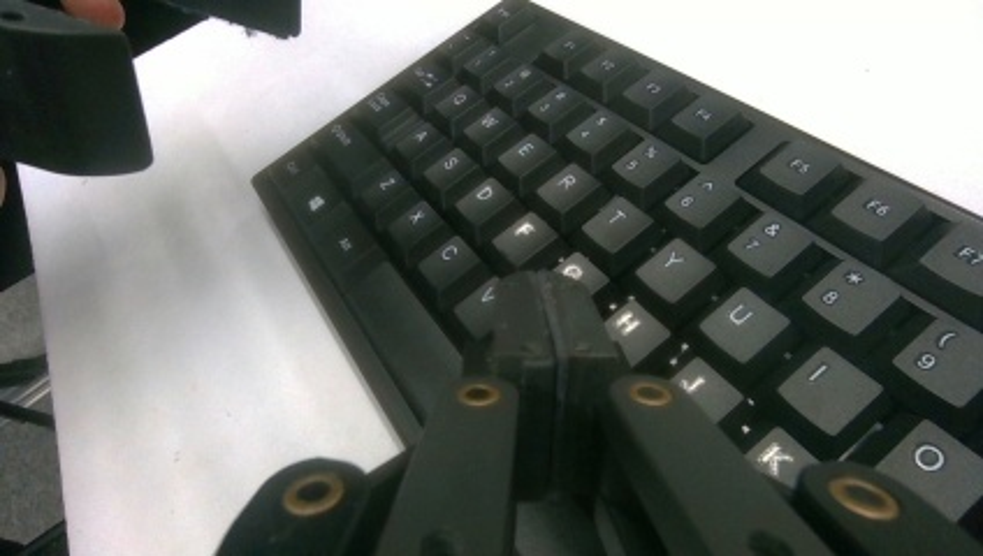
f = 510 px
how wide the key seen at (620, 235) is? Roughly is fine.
17 millimetres
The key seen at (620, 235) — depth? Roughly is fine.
124 millimetres
